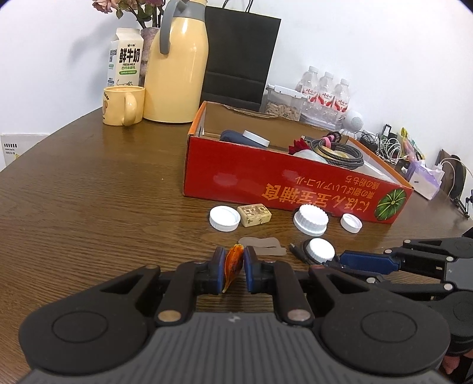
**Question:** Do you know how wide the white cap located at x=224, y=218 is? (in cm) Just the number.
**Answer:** 3.0

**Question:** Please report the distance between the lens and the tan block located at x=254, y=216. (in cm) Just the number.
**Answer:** 22.1

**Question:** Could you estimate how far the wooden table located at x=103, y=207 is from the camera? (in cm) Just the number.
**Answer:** 19.9

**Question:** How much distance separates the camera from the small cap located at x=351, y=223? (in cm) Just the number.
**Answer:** 25.5

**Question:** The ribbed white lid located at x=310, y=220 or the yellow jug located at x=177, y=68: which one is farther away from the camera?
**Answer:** yellow jug

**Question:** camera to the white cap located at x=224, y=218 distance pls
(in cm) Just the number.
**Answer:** 21.3

